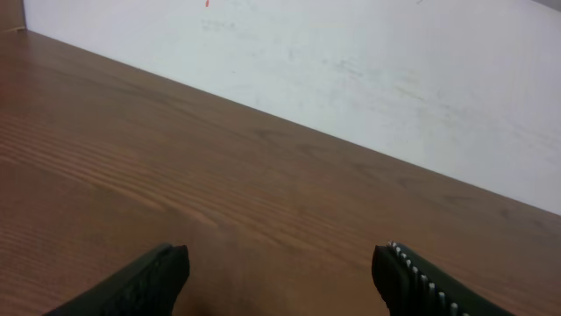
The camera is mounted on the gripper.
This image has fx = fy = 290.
**Question:** What distance is the wall at pixel (351, 71) from the camera at in cm? No need to be exact.
**Answer:** 56 cm

**Question:** Which is farther from the spot the photo was taken from, the surface at (68, 213) or the surface at (462, 168)?
**Answer:** The surface at (462, 168)

**Question:** Estimate the camera's range to the surface at (240, 263). (Unit: cm) No need to be exact.
**Answer:** 29 cm

**Question:** Which of the two, the surface at (358, 302) or the surface at (247, 219), is further from the camera?
**Answer:** The surface at (247, 219)

